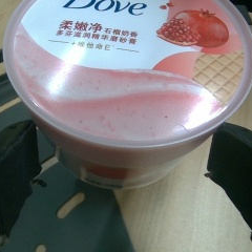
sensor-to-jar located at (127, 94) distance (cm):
7
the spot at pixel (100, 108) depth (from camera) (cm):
6
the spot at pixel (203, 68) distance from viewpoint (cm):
7
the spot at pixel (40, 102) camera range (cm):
6
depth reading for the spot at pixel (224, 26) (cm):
8
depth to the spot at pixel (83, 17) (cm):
8
